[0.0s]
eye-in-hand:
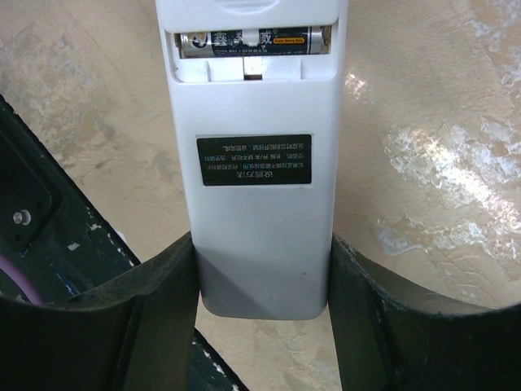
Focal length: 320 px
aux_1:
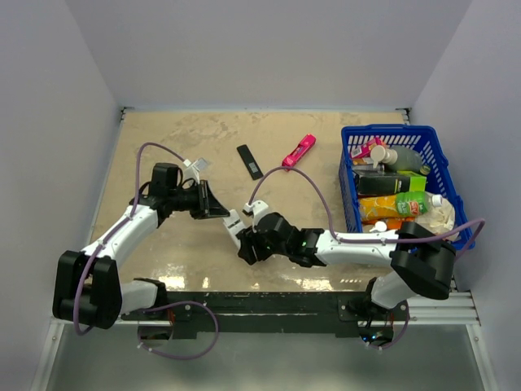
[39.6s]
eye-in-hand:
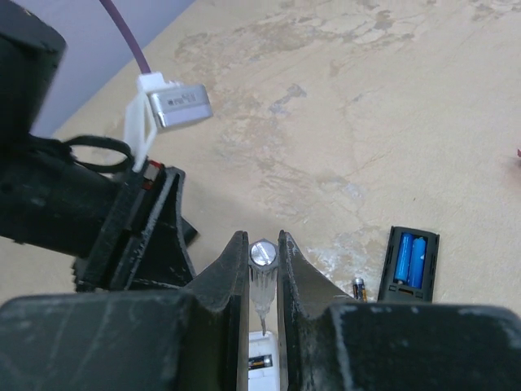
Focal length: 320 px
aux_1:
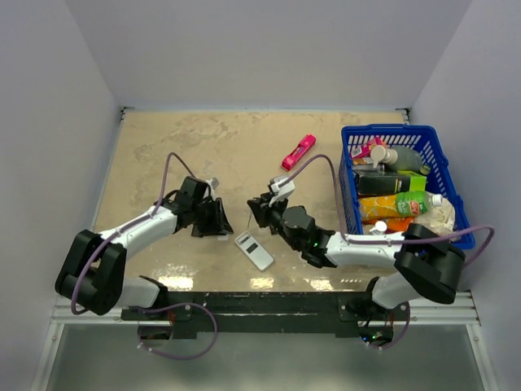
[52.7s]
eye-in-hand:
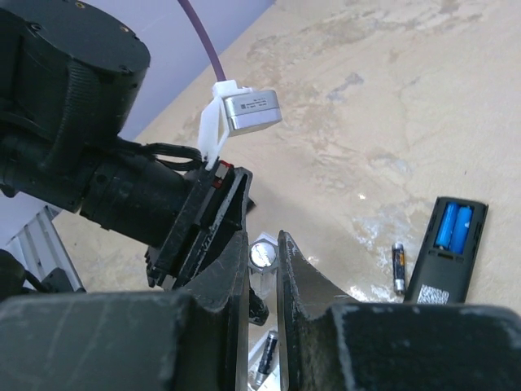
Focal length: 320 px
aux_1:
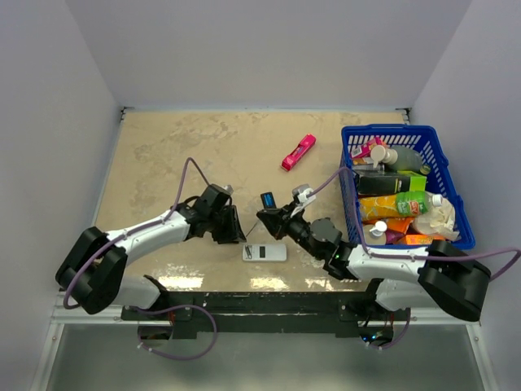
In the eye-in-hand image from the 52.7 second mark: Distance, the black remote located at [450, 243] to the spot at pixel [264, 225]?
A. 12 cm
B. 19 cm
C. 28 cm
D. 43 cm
B.
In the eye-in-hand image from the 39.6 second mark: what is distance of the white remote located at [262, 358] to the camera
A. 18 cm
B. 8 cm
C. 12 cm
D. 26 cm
D.
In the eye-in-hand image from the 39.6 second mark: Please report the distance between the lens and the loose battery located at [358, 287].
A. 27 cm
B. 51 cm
A.
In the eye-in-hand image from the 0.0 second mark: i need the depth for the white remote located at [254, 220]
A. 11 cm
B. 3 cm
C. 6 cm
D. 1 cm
A.
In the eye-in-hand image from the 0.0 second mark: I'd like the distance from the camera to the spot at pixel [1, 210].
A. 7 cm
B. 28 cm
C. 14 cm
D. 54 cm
B.
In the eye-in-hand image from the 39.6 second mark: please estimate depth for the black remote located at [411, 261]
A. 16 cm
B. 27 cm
B.
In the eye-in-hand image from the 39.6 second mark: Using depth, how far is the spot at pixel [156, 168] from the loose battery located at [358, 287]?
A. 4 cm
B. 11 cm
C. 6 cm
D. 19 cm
D.
